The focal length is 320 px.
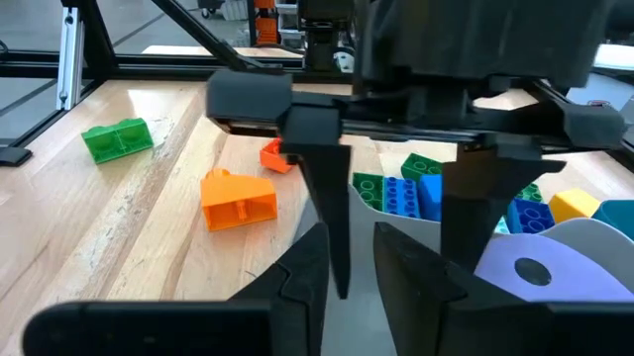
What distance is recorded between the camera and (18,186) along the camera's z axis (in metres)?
0.319

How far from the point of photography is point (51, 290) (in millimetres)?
233

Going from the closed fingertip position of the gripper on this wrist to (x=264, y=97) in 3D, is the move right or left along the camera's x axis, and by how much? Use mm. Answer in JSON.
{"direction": "left", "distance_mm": 31}

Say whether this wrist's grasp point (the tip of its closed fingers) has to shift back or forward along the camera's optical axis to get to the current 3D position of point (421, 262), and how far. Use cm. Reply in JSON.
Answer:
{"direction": "back", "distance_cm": 3.6}

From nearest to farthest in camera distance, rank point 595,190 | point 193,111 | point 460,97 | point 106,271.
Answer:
point 460,97, point 106,271, point 595,190, point 193,111

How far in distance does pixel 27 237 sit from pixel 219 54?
36.1cm

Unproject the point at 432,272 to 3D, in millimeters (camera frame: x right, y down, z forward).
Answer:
(24, 20, 68)

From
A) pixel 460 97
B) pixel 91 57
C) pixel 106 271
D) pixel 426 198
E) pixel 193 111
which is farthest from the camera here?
pixel 91 57

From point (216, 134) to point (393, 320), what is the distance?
37.0 centimetres

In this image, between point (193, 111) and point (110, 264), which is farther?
point (193, 111)

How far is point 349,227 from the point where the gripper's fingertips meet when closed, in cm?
3.3

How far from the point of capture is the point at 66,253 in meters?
0.259

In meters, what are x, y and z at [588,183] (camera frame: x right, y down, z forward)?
(0.307, 0.004, 0.359)

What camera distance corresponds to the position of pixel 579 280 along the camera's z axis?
156 mm

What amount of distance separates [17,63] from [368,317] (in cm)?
67.2

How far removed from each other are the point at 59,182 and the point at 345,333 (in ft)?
1.053

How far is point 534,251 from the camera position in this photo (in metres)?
0.172

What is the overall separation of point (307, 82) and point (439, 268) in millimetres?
509

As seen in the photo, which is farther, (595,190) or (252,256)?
(595,190)

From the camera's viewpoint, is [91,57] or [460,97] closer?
[460,97]

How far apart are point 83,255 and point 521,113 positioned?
1.054 feet

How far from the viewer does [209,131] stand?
16.32 inches

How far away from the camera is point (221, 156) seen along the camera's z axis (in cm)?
37.3

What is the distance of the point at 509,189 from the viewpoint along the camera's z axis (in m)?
0.142

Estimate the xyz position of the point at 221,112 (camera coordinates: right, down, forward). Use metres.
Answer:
(-0.036, -0.025, 0.117)

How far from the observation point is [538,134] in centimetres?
14.7

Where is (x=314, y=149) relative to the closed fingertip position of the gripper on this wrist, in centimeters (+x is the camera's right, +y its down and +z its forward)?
(-1.2, -3.0, 1.7)
